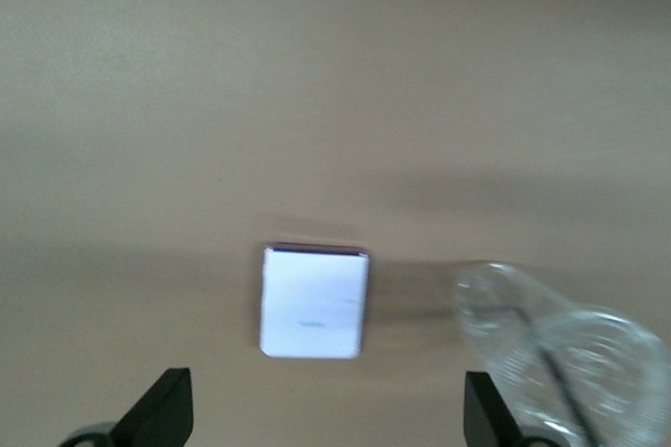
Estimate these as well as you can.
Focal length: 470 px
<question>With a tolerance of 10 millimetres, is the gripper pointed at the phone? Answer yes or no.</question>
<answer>no</answer>
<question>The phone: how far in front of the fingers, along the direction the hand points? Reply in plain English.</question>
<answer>Approximately 187 millimetres.</answer>
